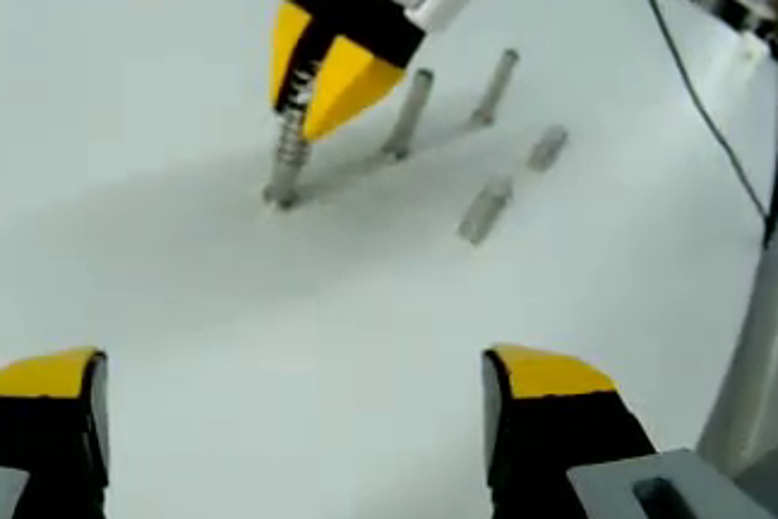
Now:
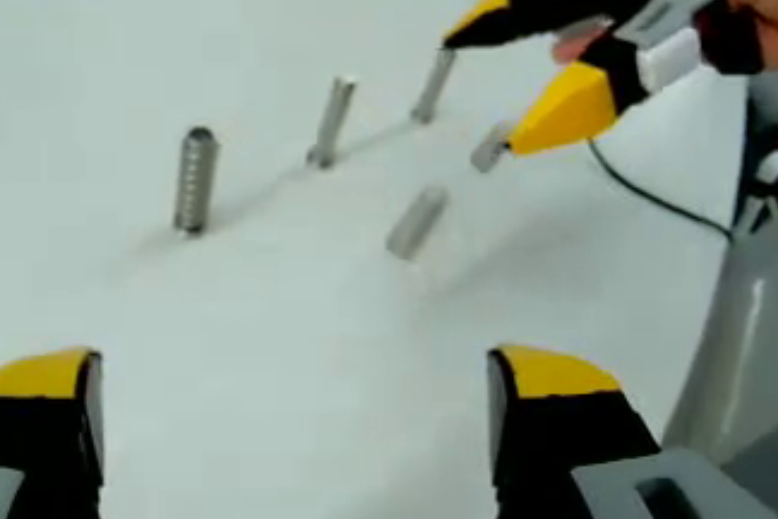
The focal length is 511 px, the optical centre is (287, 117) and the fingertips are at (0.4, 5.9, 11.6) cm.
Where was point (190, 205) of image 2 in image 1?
[280, 185]
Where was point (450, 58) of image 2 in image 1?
[509, 63]
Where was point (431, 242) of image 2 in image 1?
[496, 230]
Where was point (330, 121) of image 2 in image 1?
[407, 115]
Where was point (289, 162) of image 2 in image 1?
[368, 152]
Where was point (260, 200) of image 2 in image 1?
[340, 186]
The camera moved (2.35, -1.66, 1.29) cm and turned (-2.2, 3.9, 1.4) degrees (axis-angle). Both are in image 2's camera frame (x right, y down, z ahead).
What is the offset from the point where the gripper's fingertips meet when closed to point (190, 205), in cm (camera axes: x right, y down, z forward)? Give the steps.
In image 1: (280, 185)
Lens distortion: small
Without the rotation = (280, 185) rotated by (2.2, -3.9, -1.4) degrees = (247, 166)
Parallax in x = 247 - 190 = 57 px
Pixels from centre = 247 - 287 = -40 px
Depth = (focal length * move right - pixels from centre * move ahead) / parallax = (511 * 2.35 - (-40) * 1.29) / 57 = (1200.85 - (-51.6)) / 57 = 1252.45 / 57 = 22.0 cm
Right of the camera = (x - centre x) * depth / focal length = (190 - 287) * 22.0 / 511 = -4.2 cm
Down from the camera = (y - centre y) * depth / focal length = (205 - 117) * 22.0 / 511 = 3.8 cm
Offset = (right, down, depth) - fingertips = (-4.2, 3.8, 22.0) - (0.4, 5.9, 11.6) = (-4.6, -2.1, 10.4) cm
Between the fingers? no
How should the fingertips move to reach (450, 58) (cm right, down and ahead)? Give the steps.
In image 1: (509, 63)
Lens distortion: too large to triangulate
Depth by eye ~ 31.6 cm
Right of the camera ~ 10.5 cm
Down from the camera ~ -3.8 cm
Offset = (right, down, depth) - fingertips = (10.5, -3.8, 31.6) - (0.4, 5.9, 11.6) = (10.1, -9.7, 20.0) cm
Between the fingers? no
